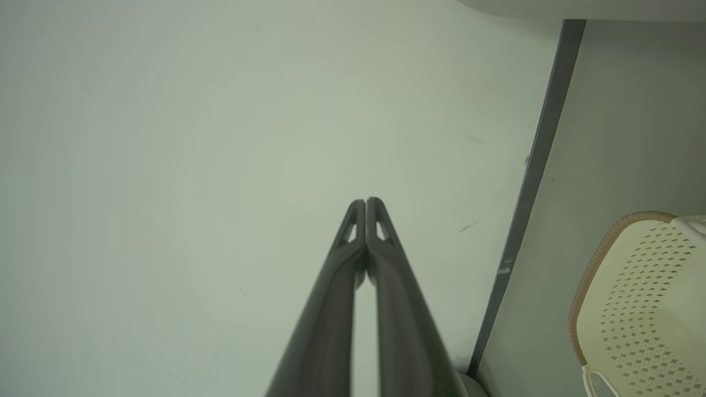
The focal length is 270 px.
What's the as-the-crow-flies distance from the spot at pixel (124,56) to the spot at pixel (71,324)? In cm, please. 83.2
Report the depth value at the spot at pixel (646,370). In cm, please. 36.3
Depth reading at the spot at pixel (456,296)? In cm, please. 88.6
